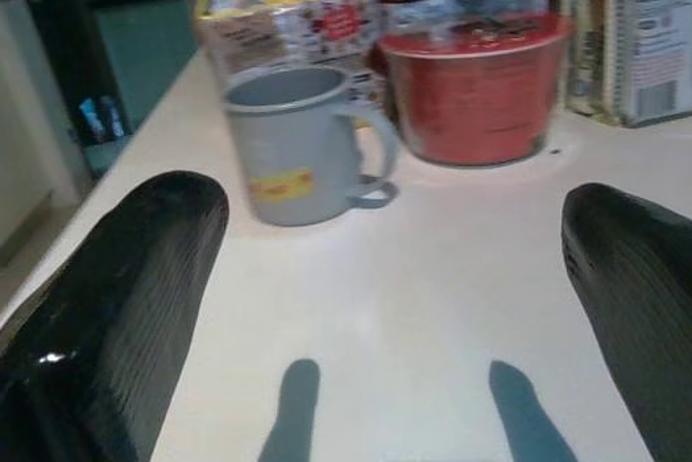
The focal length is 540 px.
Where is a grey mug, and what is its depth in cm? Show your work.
Position in the image: (290, 116)
Edges: (242, 161), (387, 122)
Apparent span = sqrt((387 - 242)**2 + (161 - 122)**2) = 150 px
Actual span ~ 8.9 cm
Distance from the camera = focal length * actual span / apparent span = 540 * 8.9 / 150 = 32.0 cm
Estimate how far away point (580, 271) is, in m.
0.094
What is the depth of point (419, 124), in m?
0.371
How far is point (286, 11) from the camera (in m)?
0.407
